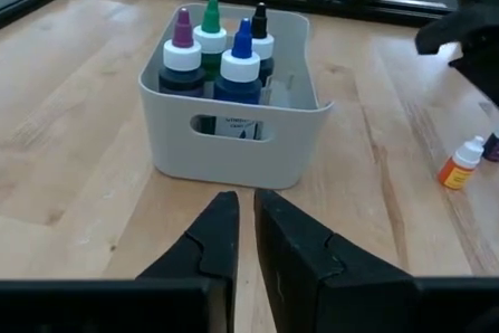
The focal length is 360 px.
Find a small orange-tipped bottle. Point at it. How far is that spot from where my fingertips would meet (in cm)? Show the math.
Where the fingertips would meet: at (242, 199), depth ≈ 11.0 cm
Small orange-tipped bottle: at (460, 165), depth ≈ 29.2 cm
Ahead = object depth - fingertip depth = 29.2 - 11.0 = 18.2 cm
Right of the fingertips ≈ 19.4 cm
Down from the fingertips ≈ 0.5 cm
Total distance = sqrt(ahead^2 + right^2 + down^2) = sqrt(18.2^2 + 19.4^2 + 0.5^2) = 26.6 cm
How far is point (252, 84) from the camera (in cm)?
25.7
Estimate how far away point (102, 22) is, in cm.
55.9
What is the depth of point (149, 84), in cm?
27.3
